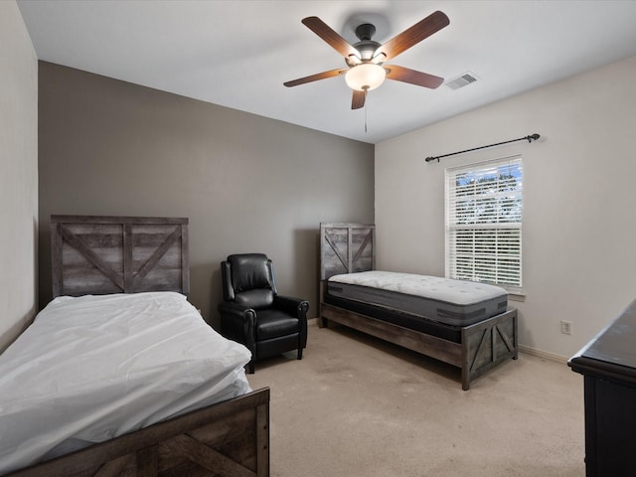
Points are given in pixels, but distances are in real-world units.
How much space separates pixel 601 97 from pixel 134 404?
166 inches

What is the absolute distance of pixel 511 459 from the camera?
177 cm

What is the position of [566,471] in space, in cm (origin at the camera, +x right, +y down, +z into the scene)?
(136, 127, 167)

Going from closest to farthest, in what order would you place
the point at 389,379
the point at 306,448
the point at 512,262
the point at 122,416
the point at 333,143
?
the point at 122,416
the point at 306,448
the point at 389,379
the point at 512,262
the point at 333,143

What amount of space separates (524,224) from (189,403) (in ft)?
12.0

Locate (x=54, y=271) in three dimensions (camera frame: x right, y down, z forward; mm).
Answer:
(-2199, 278, 2551)

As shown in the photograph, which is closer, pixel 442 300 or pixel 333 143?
pixel 442 300

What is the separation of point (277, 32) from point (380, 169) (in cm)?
313

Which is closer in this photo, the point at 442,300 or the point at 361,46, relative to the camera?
the point at 361,46

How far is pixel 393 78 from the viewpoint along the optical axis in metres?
2.44

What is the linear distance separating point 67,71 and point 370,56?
2.77 metres

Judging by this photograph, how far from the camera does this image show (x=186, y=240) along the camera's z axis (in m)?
3.12

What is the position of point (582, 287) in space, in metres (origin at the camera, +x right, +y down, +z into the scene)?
(2.59, 0.48, 3.00)

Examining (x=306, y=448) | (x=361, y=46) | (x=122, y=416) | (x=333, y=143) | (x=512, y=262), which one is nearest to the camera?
(x=122, y=416)

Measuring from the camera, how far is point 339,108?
3770mm

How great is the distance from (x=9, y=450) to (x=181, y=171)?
3.00 meters

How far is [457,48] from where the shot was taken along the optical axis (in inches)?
101

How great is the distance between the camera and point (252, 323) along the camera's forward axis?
2.90m

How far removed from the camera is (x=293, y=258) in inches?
170

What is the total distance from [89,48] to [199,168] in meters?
1.37

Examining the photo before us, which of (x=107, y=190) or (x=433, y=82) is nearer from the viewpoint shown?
(x=433, y=82)

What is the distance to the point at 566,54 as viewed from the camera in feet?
8.66

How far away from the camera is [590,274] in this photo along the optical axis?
2.95 meters
